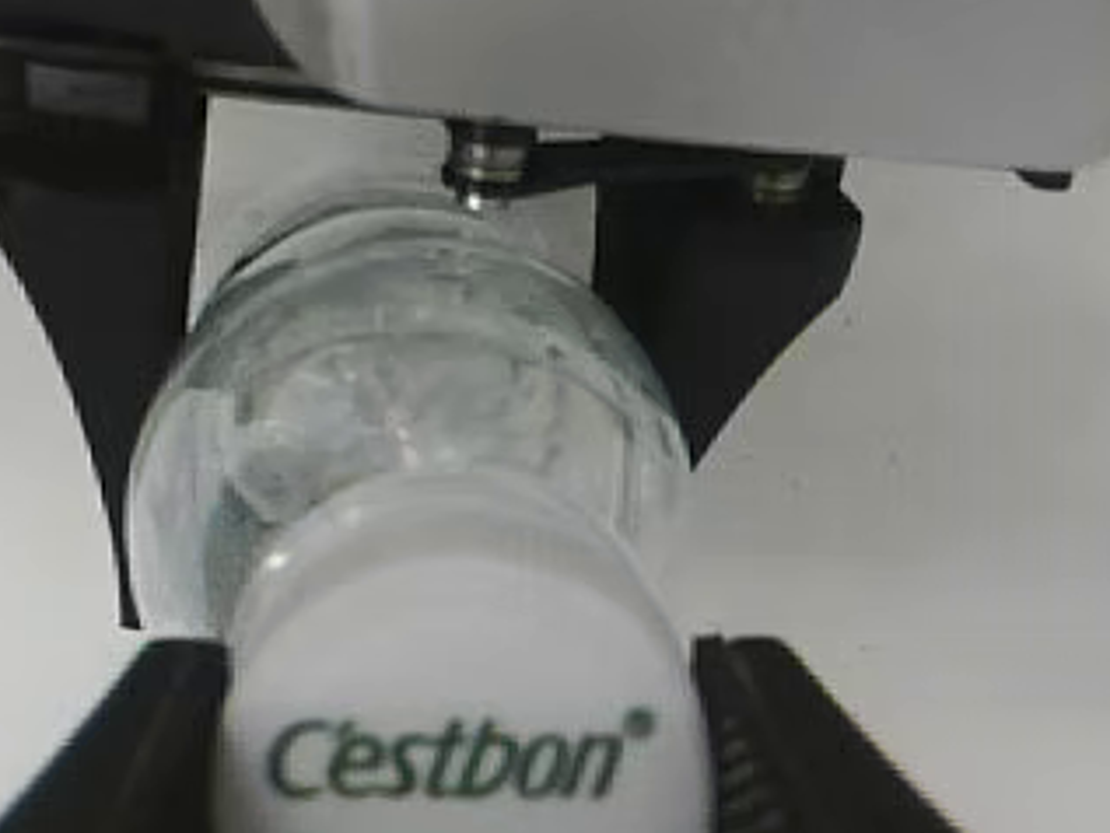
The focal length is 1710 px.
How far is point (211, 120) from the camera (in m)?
0.27
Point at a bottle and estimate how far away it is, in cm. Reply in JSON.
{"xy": [414, 820], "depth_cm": 10.5}
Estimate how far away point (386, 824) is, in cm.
10.5
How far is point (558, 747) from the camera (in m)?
0.10
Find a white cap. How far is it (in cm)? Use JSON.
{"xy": [460, 761], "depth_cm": 10.5}
